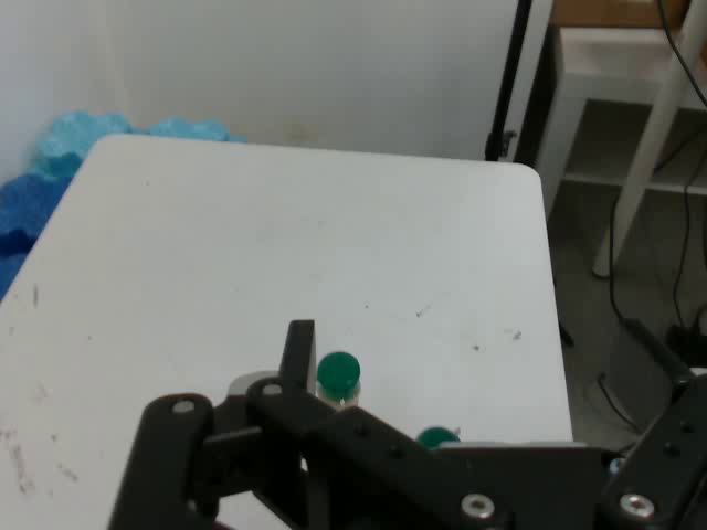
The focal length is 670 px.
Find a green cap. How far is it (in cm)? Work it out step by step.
Pixel: (339, 369)
Opposite edges: (338, 352), (338, 399)
Apparent size = 399 - 352 = 47 px
True size ≈ 3.8 cm
Depth = focal length · true size / apparent size = 670 · 3.8 / 47 = 54.2 cm
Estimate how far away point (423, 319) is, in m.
0.713
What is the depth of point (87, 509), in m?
0.575
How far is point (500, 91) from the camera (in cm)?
100.4
